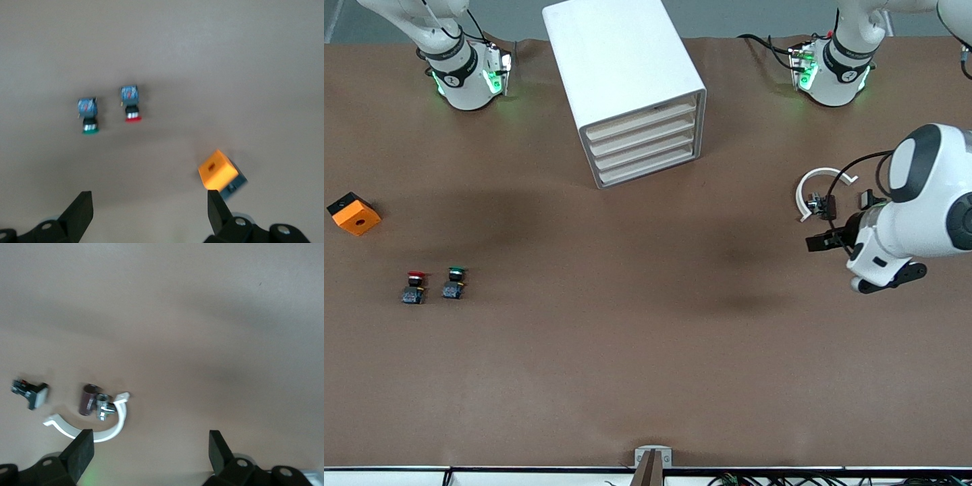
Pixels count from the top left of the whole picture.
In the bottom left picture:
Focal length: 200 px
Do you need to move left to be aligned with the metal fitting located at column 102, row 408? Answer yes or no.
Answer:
yes
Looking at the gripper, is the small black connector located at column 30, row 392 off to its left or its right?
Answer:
left
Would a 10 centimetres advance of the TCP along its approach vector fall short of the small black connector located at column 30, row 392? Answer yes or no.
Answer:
yes
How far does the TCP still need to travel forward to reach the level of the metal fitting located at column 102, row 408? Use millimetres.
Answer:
About 231 millimetres, forward only.
